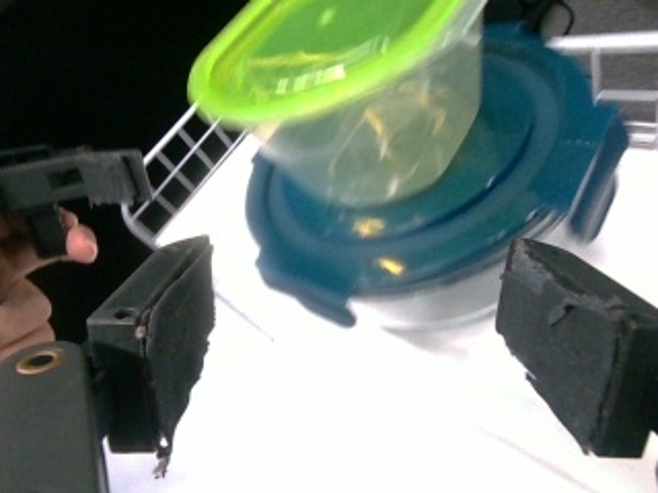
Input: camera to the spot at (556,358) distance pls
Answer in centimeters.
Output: 8.0
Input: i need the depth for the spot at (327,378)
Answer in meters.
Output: 0.430
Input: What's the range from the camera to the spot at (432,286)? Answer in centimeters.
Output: 15.0
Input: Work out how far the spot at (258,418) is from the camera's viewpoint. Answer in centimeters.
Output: 45.3
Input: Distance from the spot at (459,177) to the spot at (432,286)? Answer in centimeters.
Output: 4.2
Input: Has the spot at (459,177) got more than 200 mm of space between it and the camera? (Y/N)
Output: N
